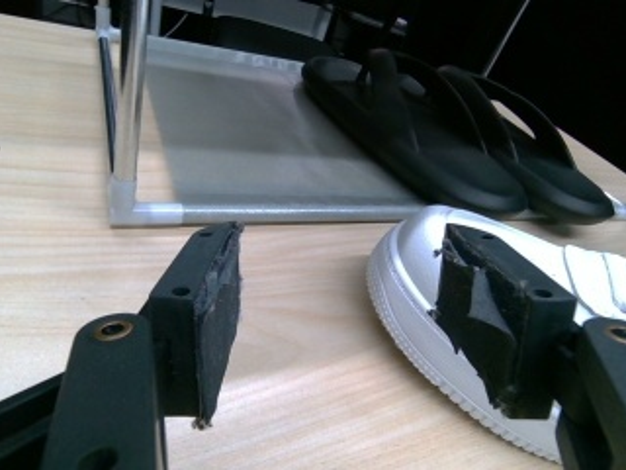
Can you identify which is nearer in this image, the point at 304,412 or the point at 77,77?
the point at 304,412

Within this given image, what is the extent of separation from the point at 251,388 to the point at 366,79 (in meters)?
0.364

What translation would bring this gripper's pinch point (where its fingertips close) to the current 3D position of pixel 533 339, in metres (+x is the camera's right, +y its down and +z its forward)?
(0.030, 0.010, -0.041)

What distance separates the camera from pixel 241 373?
17.4 cm

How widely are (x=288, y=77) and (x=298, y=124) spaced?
0.107 m

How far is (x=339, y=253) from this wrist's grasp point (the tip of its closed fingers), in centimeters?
13.9

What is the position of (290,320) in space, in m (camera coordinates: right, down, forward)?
(-0.011, 0.041, 0.203)

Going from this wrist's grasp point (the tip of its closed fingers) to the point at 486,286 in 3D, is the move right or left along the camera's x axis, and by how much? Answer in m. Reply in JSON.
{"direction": "right", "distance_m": 0.027}

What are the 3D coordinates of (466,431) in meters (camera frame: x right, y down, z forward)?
(0.067, 0.086, 0.186)

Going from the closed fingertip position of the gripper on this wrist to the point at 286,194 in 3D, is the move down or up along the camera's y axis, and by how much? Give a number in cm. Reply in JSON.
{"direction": "up", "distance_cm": 3.3}

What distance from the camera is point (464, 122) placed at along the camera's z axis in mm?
363

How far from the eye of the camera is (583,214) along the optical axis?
33.7cm

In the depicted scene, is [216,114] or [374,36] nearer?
[216,114]

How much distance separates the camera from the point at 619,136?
94.1cm

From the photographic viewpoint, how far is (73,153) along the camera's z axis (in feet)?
0.813

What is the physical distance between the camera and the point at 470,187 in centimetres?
29.2

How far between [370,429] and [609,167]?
56.4 cm

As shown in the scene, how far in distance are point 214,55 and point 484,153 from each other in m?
0.270

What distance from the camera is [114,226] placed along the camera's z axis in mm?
214

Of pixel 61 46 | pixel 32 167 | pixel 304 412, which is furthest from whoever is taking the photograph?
pixel 61 46

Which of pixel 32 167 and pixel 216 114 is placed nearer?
pixel 32 167

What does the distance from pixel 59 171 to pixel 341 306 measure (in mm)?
172

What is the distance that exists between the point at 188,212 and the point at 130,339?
0.544ft

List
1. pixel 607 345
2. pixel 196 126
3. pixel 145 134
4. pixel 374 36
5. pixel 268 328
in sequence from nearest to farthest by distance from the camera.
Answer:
1. pixel 607 345
2. pixel 268 328
3. pixel 145 134
4. pixel 196 126
5. pixel 374 36

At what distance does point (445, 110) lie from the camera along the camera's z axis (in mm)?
385

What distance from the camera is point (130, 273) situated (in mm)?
195

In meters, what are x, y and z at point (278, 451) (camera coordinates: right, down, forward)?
(-0.013, 0.079, 0.155)
